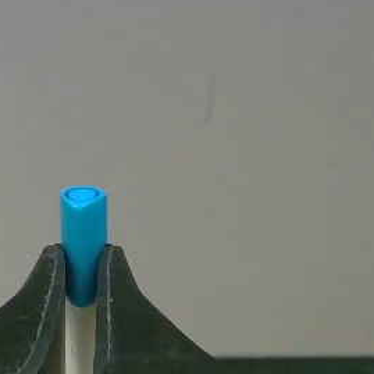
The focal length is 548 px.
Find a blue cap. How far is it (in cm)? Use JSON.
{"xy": [83, 231], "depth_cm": 13.3}
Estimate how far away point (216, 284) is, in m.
0.336
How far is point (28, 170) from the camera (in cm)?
30.8
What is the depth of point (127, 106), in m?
0.276
